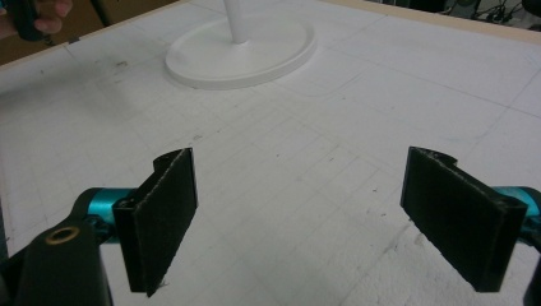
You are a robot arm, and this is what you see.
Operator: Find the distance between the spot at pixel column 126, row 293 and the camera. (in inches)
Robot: 6.6 in.
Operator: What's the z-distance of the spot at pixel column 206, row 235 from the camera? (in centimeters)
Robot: 18.8 cm.
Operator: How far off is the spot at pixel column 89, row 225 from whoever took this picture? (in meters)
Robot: 0.064 m.
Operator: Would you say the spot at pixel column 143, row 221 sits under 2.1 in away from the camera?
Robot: No.
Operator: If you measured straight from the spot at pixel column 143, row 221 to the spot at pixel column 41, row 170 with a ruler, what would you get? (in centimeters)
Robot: 26.7 cm.
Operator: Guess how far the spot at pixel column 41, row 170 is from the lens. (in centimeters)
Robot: 26.2 cm.
